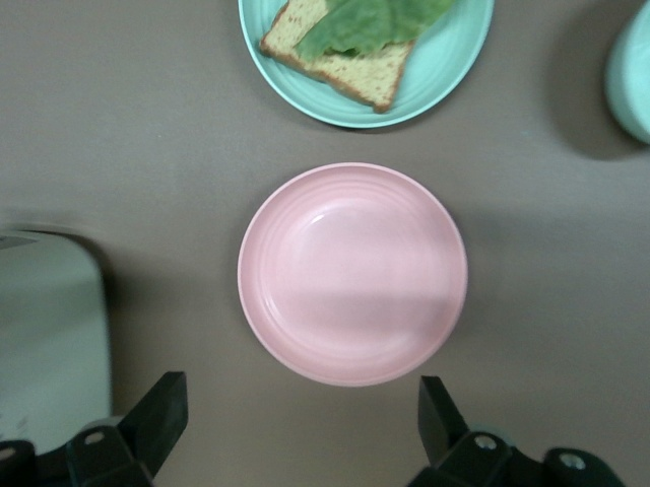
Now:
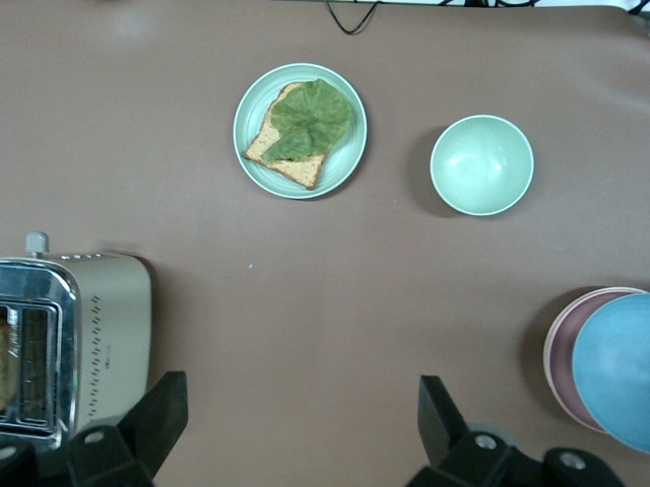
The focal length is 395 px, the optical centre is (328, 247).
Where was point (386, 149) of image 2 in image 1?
[514, 39]
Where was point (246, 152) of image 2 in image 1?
[264, 40]
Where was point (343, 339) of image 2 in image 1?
[430, 360]
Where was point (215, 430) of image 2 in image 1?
out of view
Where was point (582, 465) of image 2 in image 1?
on the gripper
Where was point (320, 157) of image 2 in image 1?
[403, 51]
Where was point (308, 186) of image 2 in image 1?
[380, 104]
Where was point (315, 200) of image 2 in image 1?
[389, 131]
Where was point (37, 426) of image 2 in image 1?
out of view
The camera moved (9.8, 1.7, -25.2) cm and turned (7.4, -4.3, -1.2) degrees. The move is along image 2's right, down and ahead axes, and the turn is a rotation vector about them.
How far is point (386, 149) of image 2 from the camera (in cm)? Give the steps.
Match in image 1: (514, 39)
Lens distortion: small
Corrected for the turn = (514, 39) rotated by (-7.4, 4.3, 1.2) degrees = (543, 98)
Disparity in x = 543 - 386 = 157 px
Pixels from centre = 543 - 328 = 215 px
Depth = (focal length × move right - pixels from centre × move ahead) / disparity = (395 × 9.8 - 215 × (-25.2)) / 157 = (3871 - (-5418)) / 157 = 9289 / 157 = 59.2 cm
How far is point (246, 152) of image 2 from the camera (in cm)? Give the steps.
Match in image 1: (264, 40)
Lens distortion: small
Corrected for the turn = (264, 40) rotated by (-7.4, 4.3, 1.2) degrees = (300, 102)
Disparity in x = 300 - 246 = 54 px
Pixels from centre = 300 - 328 = -28 px
Depth = (focal length × move right - pixels from centre × move ahead) / disparity = (395 × 9.8 - (-28) × (-25.2)) / 54 = (3871 - 705.6) / 54 = 3165.4 / 54 = 58.6 cm
